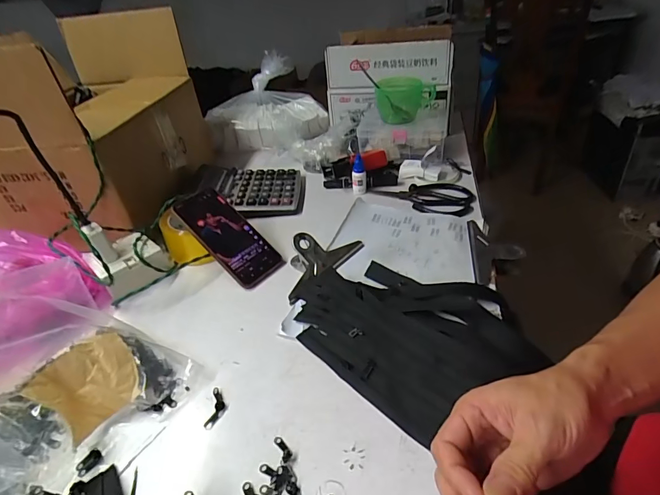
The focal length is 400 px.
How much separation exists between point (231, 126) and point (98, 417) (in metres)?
0.67

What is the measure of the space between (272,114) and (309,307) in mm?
564

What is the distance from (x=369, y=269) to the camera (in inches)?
21.40

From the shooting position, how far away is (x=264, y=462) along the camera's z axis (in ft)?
1.18

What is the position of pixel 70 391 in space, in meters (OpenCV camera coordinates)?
(-0.250, 0.139, 0.394)

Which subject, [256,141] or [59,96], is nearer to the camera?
[59,96]

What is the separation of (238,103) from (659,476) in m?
1.00

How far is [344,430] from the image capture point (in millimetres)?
376

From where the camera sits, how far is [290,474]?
1.139ft

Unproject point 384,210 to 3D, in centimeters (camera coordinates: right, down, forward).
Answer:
(9.3, -6.3, 66.9)

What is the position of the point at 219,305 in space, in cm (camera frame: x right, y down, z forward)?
(-14.5, 7.6, 53.3)

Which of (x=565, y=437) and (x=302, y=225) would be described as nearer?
(x=565, y=437)

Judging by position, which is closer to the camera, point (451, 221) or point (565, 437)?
point (565, 437)

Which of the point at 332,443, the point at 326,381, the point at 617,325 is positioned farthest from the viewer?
the point at 326,381

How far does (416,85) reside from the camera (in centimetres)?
84.2

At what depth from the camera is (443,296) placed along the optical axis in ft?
1.57

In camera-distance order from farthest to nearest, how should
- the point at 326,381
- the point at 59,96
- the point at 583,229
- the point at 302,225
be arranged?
the point at 583,229 → the point at 302,225 → the point at 59,96 → the point at 326,381

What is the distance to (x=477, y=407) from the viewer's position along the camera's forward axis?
0.924 ft

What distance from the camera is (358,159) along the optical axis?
2.329 ft

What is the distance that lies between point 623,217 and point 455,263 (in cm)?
185.3

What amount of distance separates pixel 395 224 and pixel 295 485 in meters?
0.40

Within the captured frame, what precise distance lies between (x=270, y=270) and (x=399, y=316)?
208mm

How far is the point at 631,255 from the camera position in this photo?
181.9 cm
